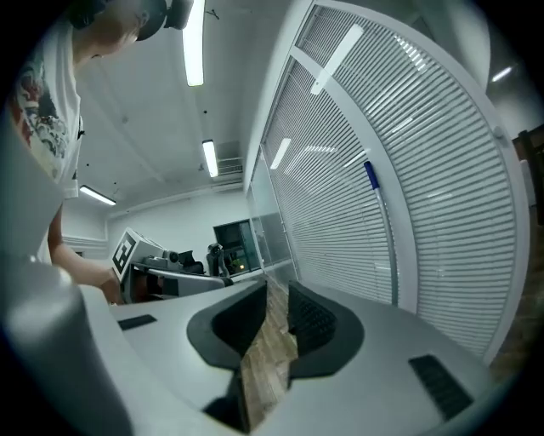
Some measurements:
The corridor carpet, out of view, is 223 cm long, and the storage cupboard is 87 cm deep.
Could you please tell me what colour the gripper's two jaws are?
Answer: The gripper's two jaws are black.
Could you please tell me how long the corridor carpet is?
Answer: 223 cm.
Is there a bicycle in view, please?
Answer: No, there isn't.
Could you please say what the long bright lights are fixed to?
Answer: The ceiling.
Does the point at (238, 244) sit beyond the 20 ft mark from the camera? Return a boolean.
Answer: False
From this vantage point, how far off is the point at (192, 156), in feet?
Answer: Approx. 9.2 ft
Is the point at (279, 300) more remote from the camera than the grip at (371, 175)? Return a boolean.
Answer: True
